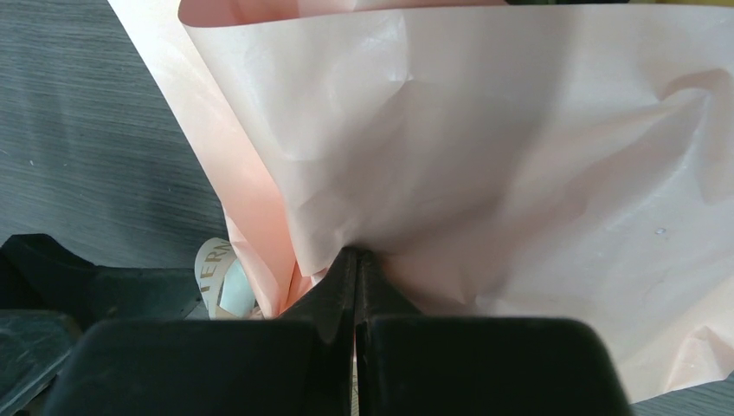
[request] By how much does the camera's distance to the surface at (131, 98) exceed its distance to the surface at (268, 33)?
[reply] 10.4 centimetres
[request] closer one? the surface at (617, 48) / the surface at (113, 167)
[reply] The surface at (617, 48)
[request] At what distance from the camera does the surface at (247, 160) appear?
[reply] 14.8 centimetres
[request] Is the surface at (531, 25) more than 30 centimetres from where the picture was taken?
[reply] No
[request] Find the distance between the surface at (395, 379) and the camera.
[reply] 3.1 centimetres
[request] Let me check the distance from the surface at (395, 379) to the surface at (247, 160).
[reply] 13.2 centimetres
